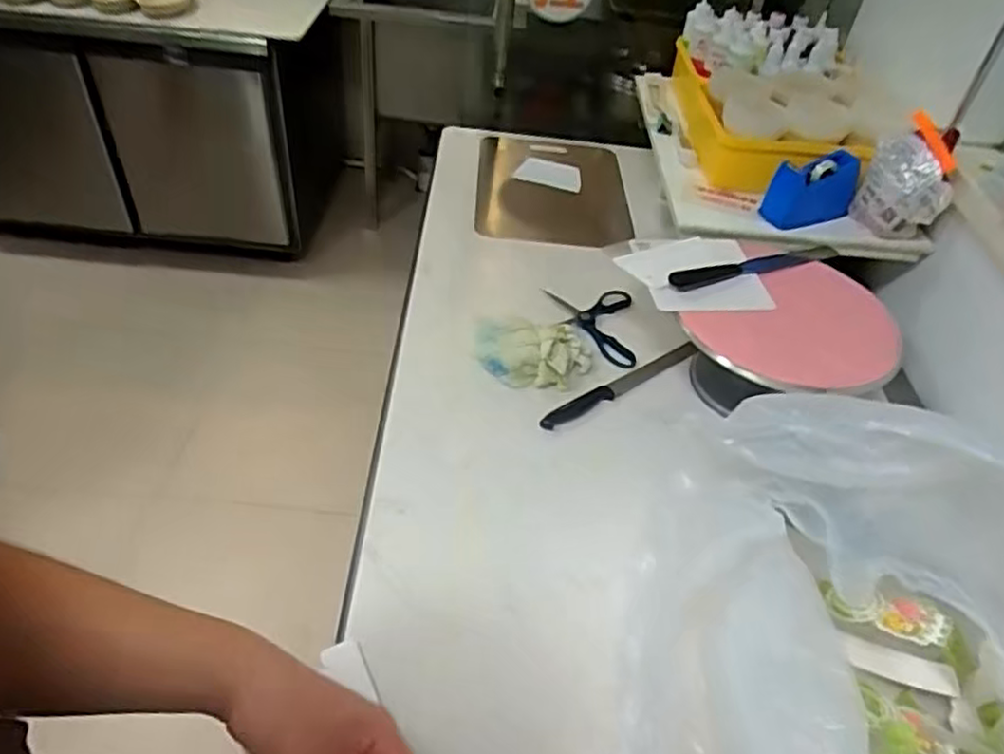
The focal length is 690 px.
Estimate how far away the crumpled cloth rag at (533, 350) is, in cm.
99.9
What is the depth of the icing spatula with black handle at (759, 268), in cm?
99.7
